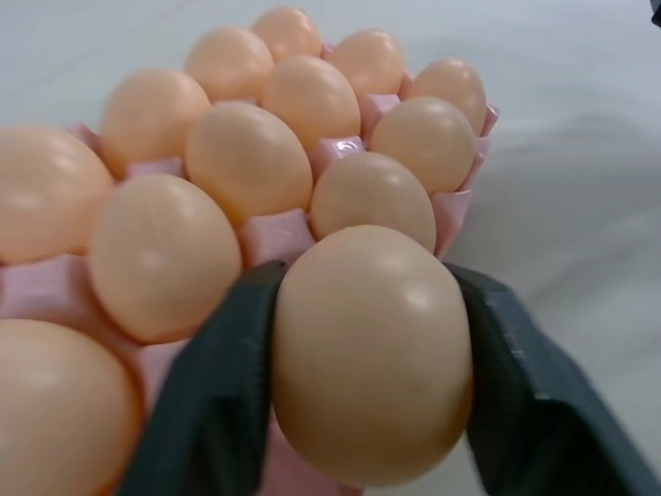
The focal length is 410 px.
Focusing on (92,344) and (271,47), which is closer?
(92,344)

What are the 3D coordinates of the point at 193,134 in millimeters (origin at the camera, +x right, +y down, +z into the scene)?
(-40, -34, 119)

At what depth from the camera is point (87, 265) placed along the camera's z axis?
10.0 cm

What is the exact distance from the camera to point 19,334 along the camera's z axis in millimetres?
81

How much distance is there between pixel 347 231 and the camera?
0.080m

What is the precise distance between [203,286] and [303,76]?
0.089m

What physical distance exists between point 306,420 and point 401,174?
0.075 meters

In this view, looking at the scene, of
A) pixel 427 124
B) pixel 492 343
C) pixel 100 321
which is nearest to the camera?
pixel 492 343

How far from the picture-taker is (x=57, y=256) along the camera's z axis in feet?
0.333

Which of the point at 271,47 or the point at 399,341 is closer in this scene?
the point at 399,341

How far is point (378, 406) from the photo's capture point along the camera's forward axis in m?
0.065

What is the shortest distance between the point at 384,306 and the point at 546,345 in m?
0.026

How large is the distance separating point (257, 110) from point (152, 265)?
0.059m

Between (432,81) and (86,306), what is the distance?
0.151m

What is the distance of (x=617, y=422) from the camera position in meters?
0.061

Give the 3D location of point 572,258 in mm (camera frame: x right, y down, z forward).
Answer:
(108, 4, 179)

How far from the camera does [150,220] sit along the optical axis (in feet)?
0.300

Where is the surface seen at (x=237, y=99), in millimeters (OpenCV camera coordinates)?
(-36, -58, 155)

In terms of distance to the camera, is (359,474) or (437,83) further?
(437,83)

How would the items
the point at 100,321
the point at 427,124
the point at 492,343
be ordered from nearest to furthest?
the point at 492,343 → the point at 100,321 → the point at 427,124

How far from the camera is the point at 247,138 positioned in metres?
0.114

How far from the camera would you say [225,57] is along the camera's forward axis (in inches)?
6.08
